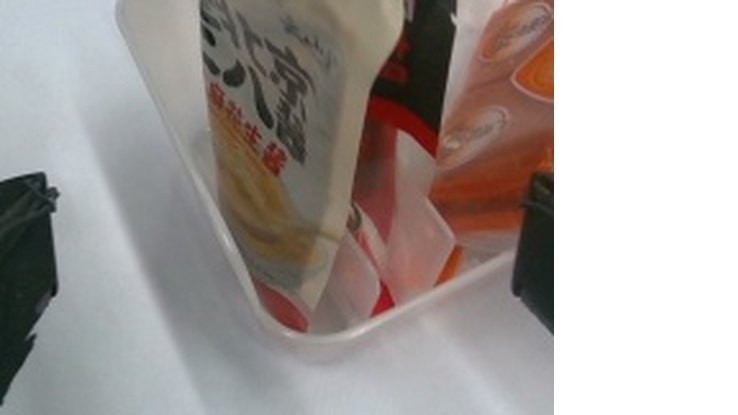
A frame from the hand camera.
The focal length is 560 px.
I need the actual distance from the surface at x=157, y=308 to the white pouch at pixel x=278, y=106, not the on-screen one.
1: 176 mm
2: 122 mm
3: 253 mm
2
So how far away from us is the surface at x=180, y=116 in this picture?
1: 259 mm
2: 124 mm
1
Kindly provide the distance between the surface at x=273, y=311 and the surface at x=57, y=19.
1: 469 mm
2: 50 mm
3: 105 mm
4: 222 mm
4
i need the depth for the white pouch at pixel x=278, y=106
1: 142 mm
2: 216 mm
1
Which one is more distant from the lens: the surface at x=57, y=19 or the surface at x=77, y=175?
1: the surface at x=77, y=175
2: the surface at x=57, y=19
2
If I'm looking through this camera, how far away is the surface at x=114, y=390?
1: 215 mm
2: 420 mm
1
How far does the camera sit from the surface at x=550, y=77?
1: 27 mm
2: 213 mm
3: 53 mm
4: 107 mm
2
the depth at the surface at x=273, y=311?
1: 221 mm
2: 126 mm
1
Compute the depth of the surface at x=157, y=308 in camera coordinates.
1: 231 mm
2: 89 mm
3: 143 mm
1
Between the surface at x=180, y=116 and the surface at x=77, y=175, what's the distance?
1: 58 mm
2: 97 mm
1
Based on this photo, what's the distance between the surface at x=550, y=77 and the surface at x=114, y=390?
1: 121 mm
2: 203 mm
2
